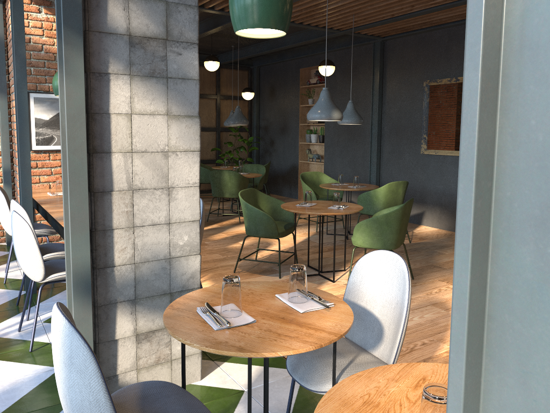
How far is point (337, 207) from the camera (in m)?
4.596
